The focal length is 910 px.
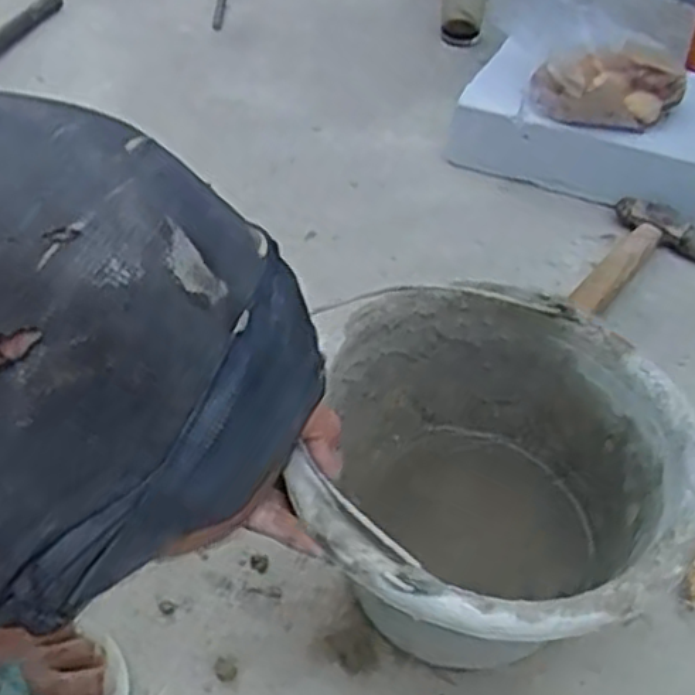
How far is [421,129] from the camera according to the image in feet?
3.557

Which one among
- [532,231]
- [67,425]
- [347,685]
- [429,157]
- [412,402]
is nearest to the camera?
[67,425]

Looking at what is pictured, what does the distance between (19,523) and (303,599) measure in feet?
1.437

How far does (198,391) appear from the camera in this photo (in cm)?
23.3

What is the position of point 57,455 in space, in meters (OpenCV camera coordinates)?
(-0.068, 0.026, 0.218)

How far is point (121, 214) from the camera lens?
22.8 centimetres

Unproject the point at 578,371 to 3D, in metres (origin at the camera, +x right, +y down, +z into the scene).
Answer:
(0.160, 0.017, 0.623)

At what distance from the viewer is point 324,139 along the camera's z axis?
111.4cm

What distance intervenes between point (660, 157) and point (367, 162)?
1.062ft

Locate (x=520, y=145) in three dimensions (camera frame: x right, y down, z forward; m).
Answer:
(0.189, -0.219, 1.008)

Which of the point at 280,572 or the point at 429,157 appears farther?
the point at 429,157

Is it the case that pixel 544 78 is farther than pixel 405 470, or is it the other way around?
pixel 544 78

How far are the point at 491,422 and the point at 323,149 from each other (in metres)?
0.530

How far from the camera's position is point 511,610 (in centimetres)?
45.2

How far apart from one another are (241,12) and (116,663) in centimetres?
110.4

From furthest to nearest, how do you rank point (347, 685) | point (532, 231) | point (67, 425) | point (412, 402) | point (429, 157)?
point (429, 157) → point (532, 231) → point (412, 402) → point (347, 685) → point (67, 425)

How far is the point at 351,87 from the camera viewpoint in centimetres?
123.0

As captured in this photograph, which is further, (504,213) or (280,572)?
(504,213)

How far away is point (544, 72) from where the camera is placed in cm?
99.0

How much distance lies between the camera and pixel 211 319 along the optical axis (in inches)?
9.27

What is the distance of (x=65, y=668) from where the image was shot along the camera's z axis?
570 millimetres

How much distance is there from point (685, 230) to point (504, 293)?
0.392m

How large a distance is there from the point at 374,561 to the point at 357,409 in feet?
0.572
